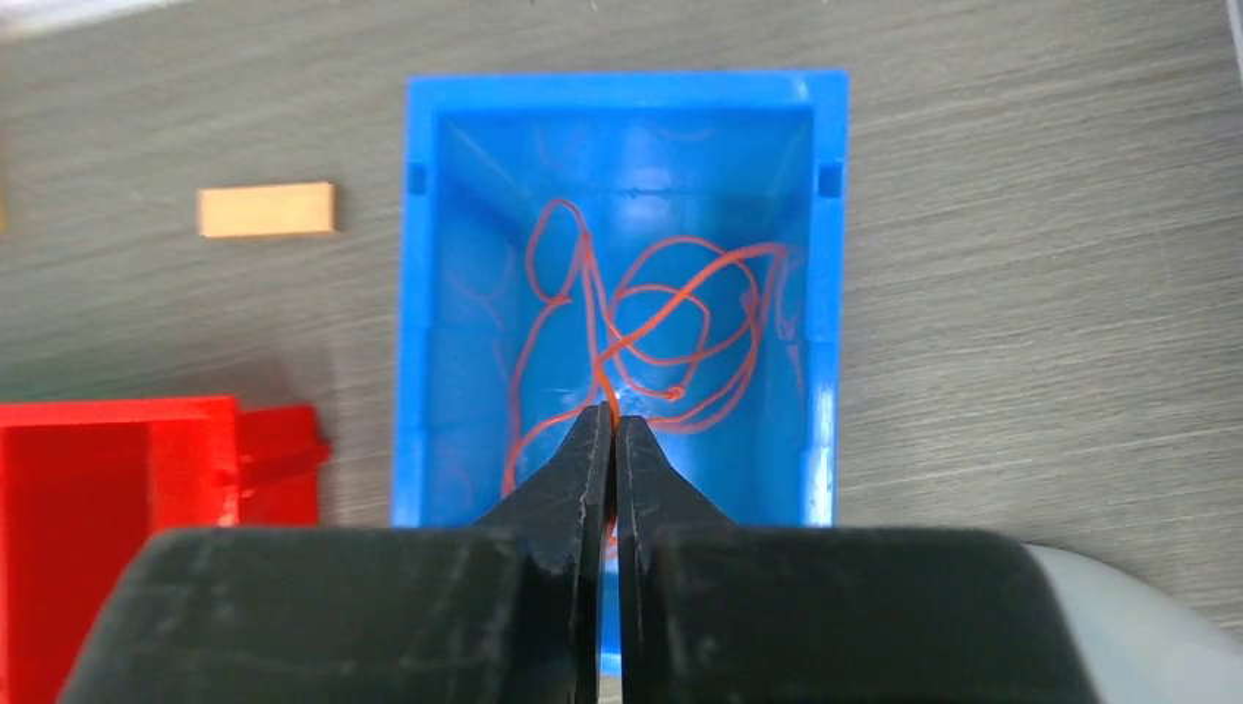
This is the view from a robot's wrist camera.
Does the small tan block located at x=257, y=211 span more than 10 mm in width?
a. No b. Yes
b
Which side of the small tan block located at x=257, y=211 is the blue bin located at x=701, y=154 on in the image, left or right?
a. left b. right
b
